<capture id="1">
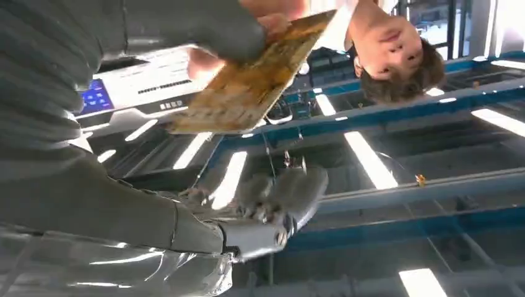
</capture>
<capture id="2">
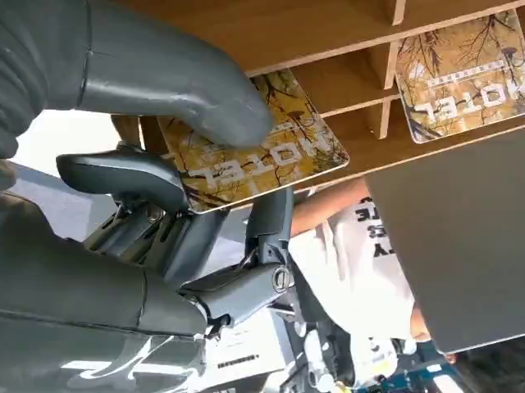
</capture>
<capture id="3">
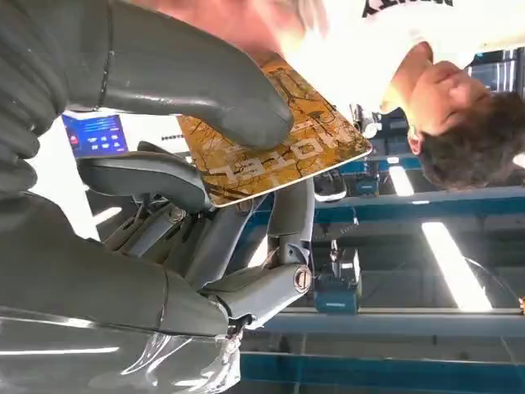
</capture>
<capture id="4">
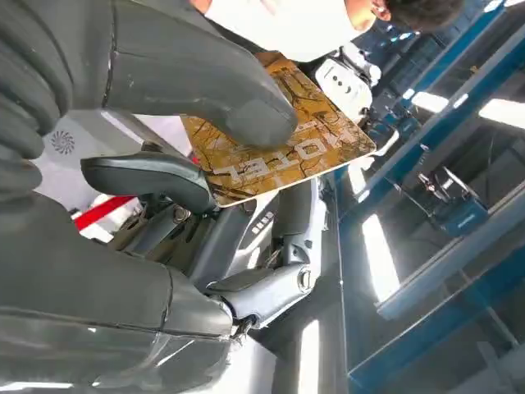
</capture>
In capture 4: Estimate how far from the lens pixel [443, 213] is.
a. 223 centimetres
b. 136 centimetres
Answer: a.
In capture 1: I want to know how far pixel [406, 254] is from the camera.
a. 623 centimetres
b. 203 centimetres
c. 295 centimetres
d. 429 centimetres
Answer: b.
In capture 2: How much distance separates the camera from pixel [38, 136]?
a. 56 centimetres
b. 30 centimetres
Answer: b.
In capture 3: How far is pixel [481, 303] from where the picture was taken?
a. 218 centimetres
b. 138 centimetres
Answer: a.
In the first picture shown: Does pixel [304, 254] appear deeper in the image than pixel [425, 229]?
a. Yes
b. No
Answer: a.
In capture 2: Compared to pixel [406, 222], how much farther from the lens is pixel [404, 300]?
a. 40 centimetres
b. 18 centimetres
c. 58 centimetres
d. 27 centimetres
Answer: c.
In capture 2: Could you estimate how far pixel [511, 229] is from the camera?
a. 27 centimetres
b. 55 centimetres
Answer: a.
